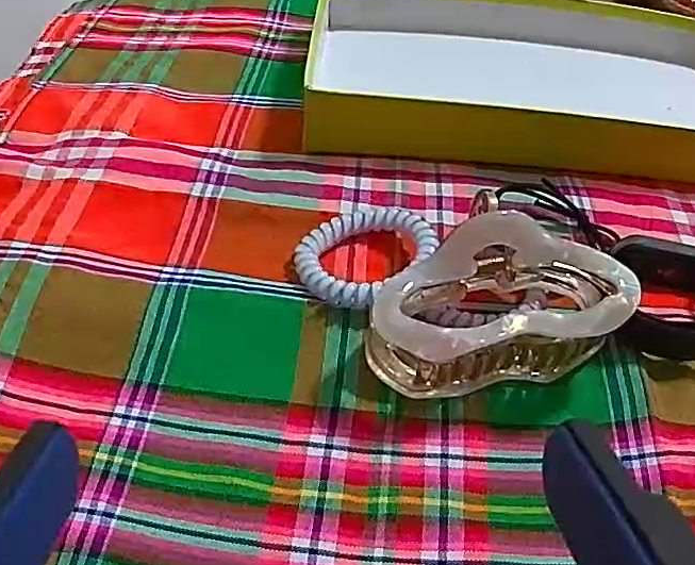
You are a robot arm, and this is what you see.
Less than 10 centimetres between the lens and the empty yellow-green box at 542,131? no
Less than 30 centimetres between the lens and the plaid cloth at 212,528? yes
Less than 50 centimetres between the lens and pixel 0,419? yes
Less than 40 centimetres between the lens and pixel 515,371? yes
